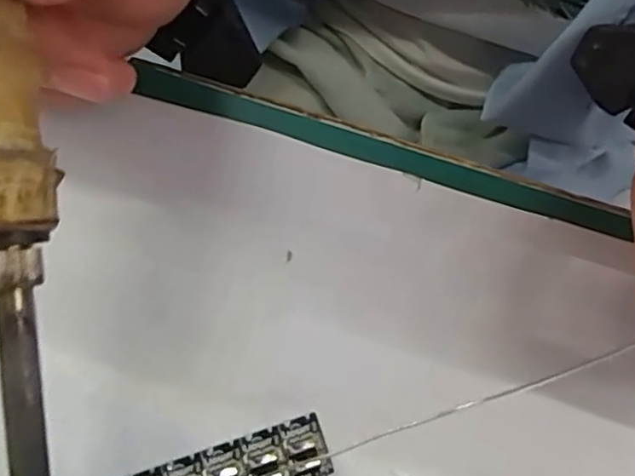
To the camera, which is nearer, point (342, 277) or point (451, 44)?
point (342, 277)

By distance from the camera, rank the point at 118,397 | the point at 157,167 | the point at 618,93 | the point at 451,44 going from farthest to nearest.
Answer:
the point at 451,44 > the point at 618,93 > the point at 157,167 > the point at 118,397

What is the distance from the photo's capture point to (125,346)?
0.191 meters

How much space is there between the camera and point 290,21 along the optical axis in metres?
0.417

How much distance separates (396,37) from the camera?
399 millimetres

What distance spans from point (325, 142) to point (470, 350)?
0.281 feet

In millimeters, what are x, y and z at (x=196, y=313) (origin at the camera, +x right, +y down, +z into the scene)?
(-36, 23, 199)

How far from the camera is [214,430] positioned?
0.185 m

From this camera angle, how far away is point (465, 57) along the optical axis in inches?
15.12

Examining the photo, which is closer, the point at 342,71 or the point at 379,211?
the point at 379,211

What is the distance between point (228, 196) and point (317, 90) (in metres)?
0.204

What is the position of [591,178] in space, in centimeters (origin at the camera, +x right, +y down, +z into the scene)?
(16.7, -3.6, 38.9)

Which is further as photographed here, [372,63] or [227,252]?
[372,63]

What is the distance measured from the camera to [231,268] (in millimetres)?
204

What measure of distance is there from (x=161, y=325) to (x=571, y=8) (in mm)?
252

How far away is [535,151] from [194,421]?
25.6 centimetres

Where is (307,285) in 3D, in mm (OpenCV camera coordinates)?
(-3, 15, 203)

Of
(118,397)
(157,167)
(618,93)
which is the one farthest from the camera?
(618,93)

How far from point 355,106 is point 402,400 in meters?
0.242

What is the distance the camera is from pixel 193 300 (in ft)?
0.656

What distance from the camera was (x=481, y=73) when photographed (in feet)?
1.265

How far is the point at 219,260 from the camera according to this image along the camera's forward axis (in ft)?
0.672
